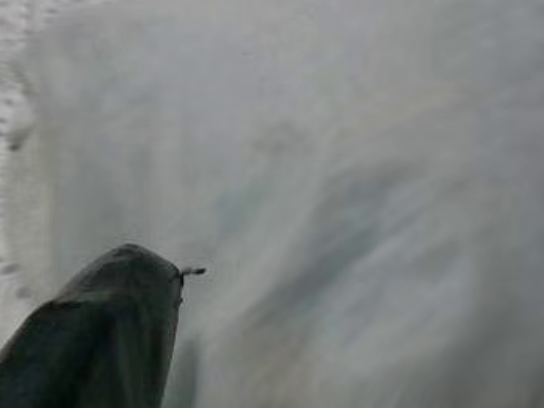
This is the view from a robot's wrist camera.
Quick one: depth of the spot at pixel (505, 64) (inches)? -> 8 in, roughly.
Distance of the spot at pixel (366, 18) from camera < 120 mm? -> No.
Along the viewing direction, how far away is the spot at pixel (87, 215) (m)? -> About 0.24 m from the camera.
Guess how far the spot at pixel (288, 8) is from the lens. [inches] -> Roughly 10 in.
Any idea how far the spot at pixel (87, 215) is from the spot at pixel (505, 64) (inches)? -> It comes to 6 in.
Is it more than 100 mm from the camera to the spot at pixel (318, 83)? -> Yes.
